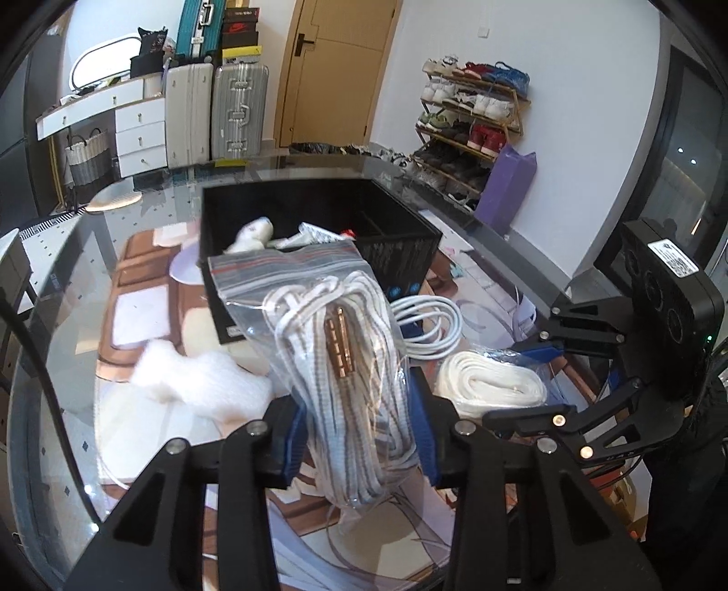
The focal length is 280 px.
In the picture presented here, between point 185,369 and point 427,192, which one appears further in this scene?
point 427,192

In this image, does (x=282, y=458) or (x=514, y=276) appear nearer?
(x=282, y=458)

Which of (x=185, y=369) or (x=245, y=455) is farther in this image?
(x=185, y=369)

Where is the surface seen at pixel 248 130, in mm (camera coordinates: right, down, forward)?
(-731, -1099, 1430)

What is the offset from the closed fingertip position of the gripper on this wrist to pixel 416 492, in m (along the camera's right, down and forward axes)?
(0.032, 0.077, 0.005)

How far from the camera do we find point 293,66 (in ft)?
5.189

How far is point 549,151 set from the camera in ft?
3.682

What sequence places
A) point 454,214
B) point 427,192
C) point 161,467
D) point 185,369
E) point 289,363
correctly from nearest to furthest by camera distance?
point 161,467, point 289,363, point 185,369, point 454,214, point 427,192

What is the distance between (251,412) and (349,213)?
0.747 ft

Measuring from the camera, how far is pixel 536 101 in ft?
3.416

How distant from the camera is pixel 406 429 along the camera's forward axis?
0.106 metres

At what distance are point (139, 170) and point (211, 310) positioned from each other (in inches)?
75.07

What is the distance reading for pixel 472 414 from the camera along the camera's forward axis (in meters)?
0.154

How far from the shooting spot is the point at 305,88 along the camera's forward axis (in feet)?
5.840

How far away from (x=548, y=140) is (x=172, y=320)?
1.749 meters

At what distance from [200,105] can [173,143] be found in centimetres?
29.4

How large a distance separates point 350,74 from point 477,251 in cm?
241.9

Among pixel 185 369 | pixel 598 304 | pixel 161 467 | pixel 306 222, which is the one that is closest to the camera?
pixel 161 467

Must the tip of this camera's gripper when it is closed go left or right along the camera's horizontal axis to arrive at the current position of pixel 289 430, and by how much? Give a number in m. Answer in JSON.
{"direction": "left", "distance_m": 0.022}

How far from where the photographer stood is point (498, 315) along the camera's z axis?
0.894 feet

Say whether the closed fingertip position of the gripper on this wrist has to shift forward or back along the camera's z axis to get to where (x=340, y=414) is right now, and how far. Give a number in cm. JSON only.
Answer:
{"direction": "back", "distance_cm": 4.3}

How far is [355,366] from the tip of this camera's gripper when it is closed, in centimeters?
3.6

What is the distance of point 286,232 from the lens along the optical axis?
0.901ft

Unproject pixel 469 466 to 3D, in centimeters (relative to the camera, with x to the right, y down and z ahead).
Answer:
(2.8, 4.3, 6.1)

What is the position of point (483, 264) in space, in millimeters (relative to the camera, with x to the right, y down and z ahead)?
(162, -51, 347)

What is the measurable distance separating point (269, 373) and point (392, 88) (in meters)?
2.672

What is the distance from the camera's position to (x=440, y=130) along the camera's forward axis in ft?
4.808
